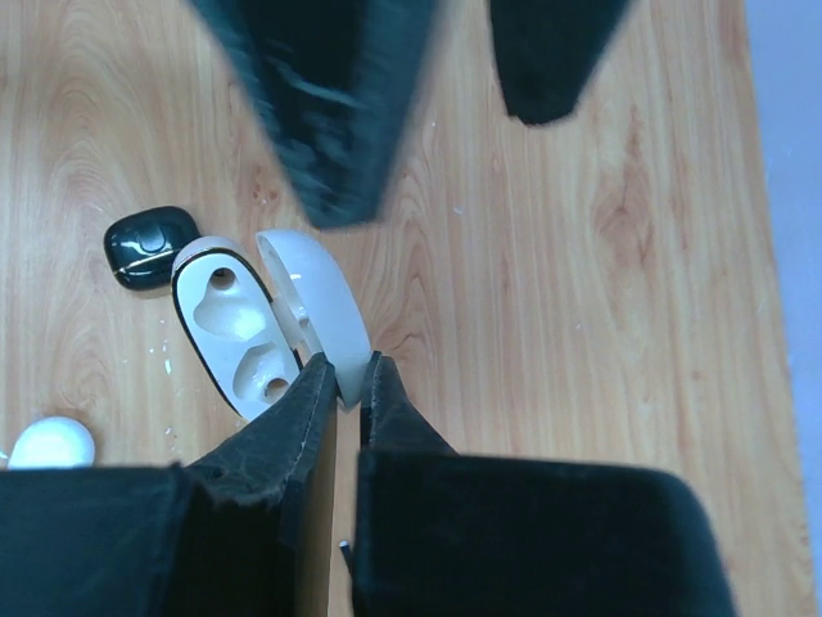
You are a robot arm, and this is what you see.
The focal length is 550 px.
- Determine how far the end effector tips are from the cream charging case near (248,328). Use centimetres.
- 3 centimetres
